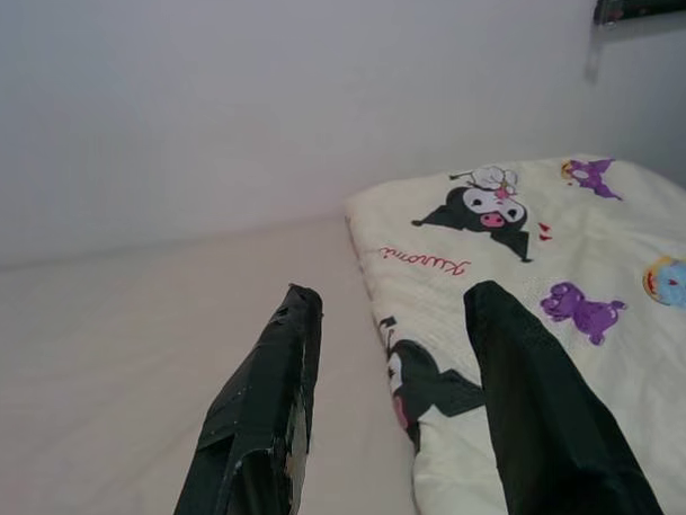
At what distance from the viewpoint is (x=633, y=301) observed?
0.636m

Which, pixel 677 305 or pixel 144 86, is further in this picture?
pixel 144 86

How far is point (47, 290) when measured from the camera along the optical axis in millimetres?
891

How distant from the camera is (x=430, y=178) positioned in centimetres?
92.3

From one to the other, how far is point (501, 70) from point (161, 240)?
30.92 inches

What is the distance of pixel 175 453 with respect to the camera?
57.8 cm

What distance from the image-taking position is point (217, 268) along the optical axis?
2.922ft

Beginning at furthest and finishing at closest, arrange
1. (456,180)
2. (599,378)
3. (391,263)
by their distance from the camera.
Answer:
(456,180) → (391,263) → (599,378)

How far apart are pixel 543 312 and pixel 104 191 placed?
832mm

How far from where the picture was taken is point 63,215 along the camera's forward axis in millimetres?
936

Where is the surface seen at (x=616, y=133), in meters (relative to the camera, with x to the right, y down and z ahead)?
(0.614, -0.278, 1.026)

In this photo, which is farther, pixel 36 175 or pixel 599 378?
pixel 36 175

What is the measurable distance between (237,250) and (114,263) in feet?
0.831

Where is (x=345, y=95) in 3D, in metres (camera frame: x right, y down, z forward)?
(0.005, -0.315, 0.900)

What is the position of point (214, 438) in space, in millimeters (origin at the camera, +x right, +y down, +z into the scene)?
(-18, 26, 65)

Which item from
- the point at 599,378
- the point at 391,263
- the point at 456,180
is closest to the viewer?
the point at 599,378

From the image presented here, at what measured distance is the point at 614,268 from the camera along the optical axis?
27.69 inches

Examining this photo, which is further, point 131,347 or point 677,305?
point 131,347

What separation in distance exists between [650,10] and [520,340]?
1.101 m

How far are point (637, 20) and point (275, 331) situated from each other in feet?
3.709

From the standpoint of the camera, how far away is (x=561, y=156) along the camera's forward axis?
95.4cm

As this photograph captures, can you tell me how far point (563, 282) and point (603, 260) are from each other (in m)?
0.102

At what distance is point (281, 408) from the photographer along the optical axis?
0.067 m
